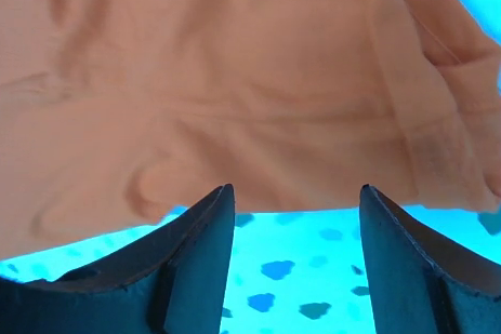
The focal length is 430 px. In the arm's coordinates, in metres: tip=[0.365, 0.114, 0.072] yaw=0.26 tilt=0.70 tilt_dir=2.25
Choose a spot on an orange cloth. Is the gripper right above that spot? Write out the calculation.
Orange cloth: pixel (162, 41)
Where the gripper would land: (330, 162)
Gap right in the image: about -0.082 m
Gap up in the image: about 0.054 m
Image right, in the arm's axes = (cos(yaw), sin(yaw)) = (cos(0.26), sin(0.26)) = (0.966, 0.257)
Image up, in the arm's axes = (-sin(yaw), cos(yaw)) = (-0.257, 0.966)
Move = gap right * image right + gap up * image up = -0.082 * (0.966, 0.257) + 0.054 * (-0.257, 0.966) = (-0.093, 0.031) m
Goal = tip + move = (0.365, 0.114) + (-0.093, 0.031) = (0.272, 0.145) m
Distance to move = sqrt((-0.093)^2 + 0.031^2) = 0.098 m
Lined up (within 0.02 m)? 0.098 >= 0.02, so no
